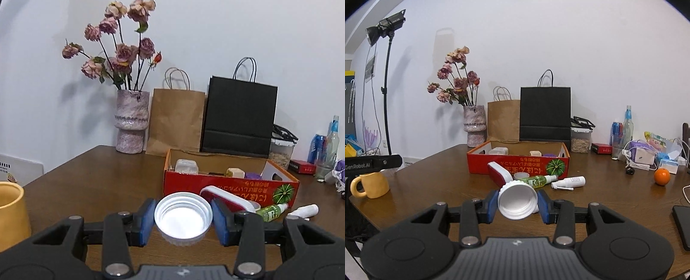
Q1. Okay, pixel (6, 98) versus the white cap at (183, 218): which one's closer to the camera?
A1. the white cap at (183, 218)

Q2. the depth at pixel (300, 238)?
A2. 7 cm

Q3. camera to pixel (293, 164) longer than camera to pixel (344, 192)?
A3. yep

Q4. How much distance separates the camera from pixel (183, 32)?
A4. 86 cm

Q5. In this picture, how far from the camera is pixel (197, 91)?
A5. 84 cm

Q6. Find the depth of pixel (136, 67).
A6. 88 cm

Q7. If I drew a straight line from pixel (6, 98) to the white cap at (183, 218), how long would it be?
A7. 130 cm

